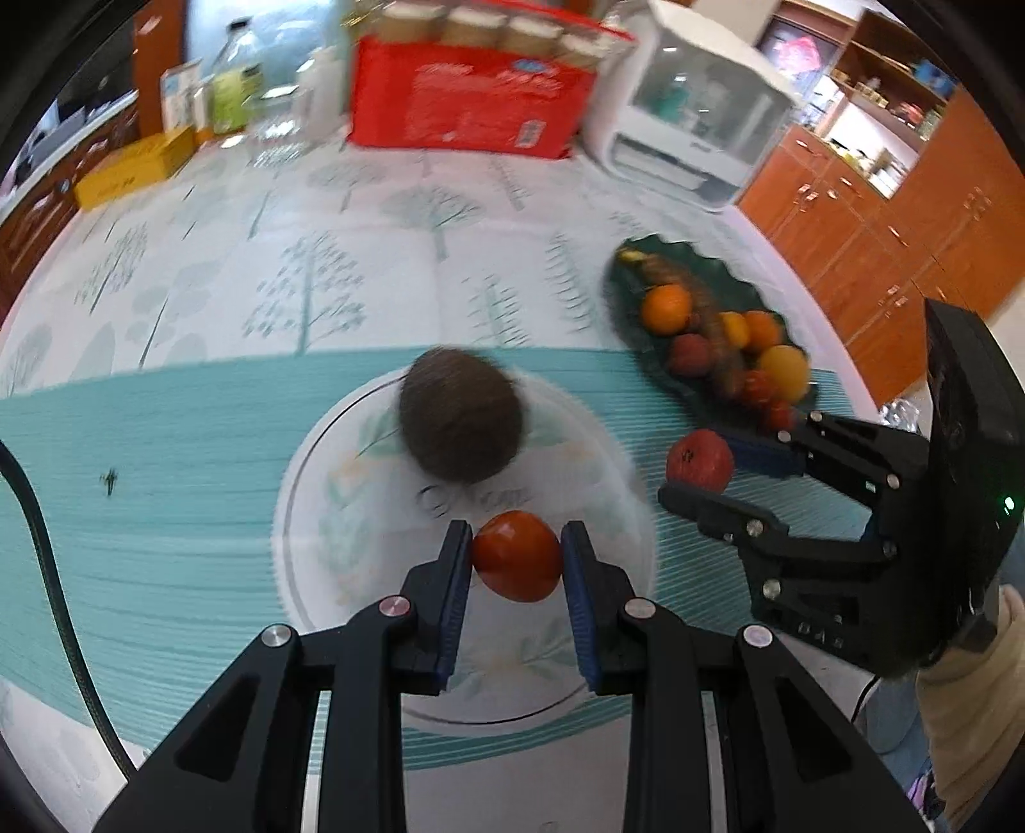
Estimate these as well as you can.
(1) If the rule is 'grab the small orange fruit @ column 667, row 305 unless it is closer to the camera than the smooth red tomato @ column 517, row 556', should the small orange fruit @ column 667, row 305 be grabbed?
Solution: Yes
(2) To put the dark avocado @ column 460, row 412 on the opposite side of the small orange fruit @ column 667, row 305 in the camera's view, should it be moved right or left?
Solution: Right
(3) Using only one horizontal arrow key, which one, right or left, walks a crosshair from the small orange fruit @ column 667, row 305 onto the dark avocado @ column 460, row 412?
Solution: Left
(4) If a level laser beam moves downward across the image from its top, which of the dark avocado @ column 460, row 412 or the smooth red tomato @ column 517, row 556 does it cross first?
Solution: The dark avocado
